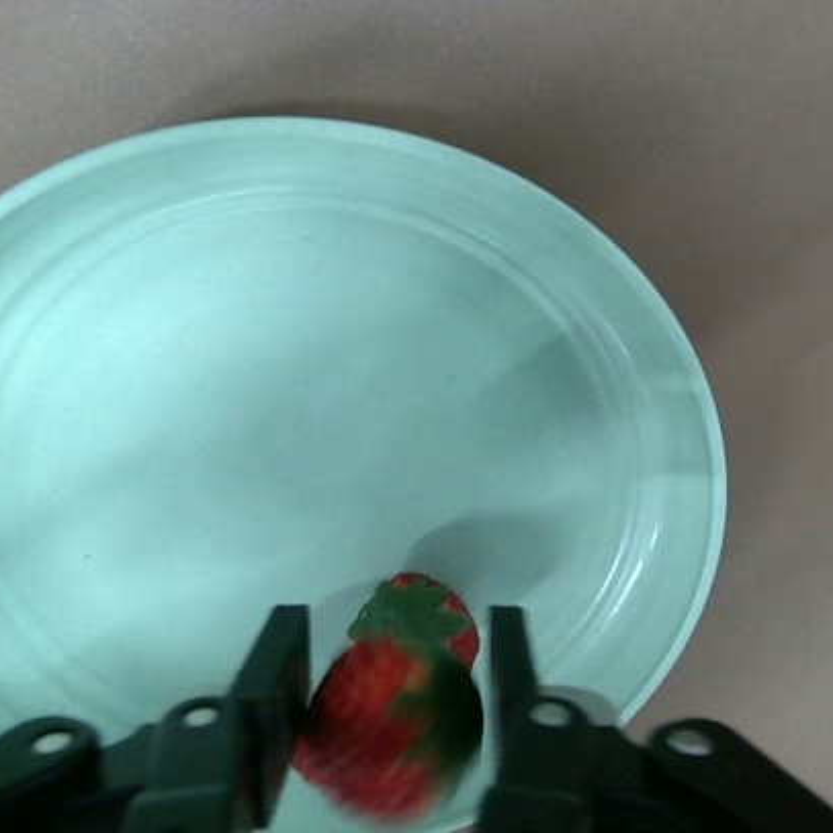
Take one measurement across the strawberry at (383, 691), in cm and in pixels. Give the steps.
Real span ≈ 3.1 cm
Opposite edges: (332, 664), (480, 743)
Span in pixels = √((480 − 332)² + (743 − 664)²) = 168 px
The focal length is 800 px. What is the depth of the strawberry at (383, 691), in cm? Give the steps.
Distance = focal length × real span ÷ span in pixels = 800 × 3.1 ÷ 168 = 14.8 cm
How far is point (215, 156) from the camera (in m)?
0.15
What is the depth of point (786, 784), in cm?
10.0
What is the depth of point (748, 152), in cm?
18.4
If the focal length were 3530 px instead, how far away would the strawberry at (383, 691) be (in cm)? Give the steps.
Distance = focal length × real span ÷ span in pixels = 3530 × 3.1 ÷ 168 = 65.1 cm
